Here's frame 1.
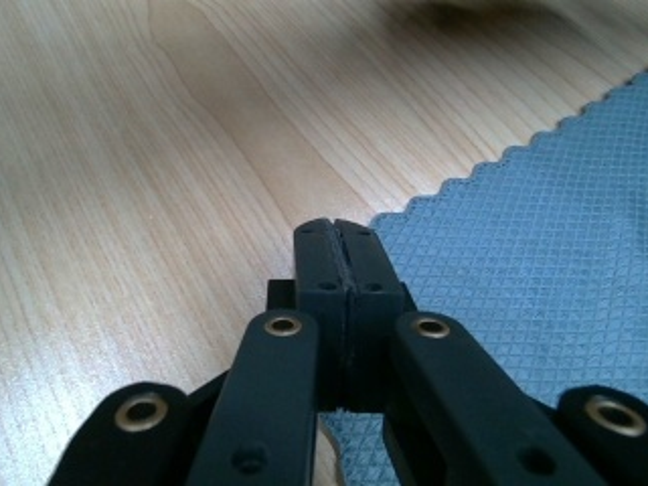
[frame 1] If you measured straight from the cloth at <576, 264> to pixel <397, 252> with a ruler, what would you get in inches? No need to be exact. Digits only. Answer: 2
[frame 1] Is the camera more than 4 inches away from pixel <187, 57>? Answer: yes
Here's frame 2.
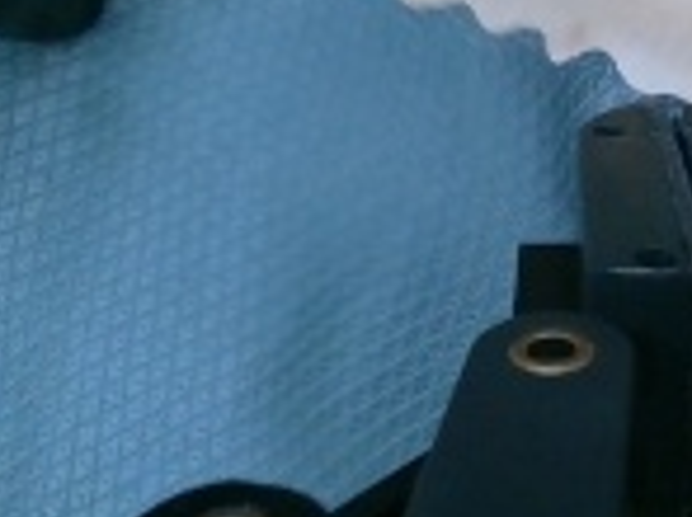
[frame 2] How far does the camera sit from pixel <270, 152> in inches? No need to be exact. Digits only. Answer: 5
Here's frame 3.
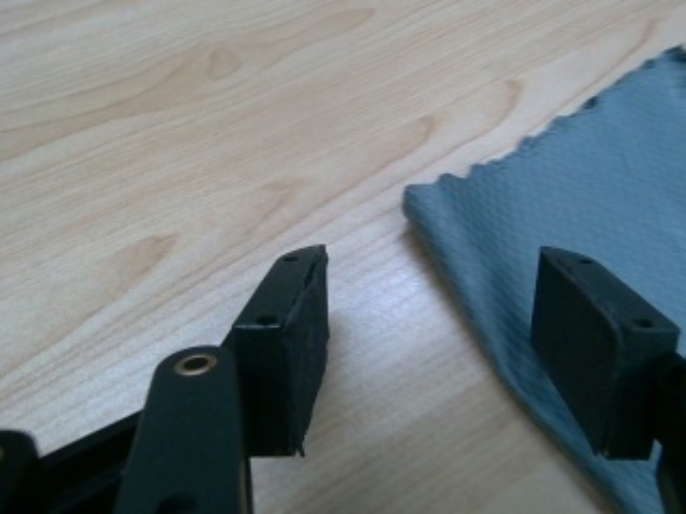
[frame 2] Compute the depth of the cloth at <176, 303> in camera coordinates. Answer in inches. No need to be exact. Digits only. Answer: 5
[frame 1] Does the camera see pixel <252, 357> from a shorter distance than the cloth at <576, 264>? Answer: yes
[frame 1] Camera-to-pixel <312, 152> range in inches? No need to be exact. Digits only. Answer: 5
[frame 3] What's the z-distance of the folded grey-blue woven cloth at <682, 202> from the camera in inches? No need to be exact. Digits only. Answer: 5
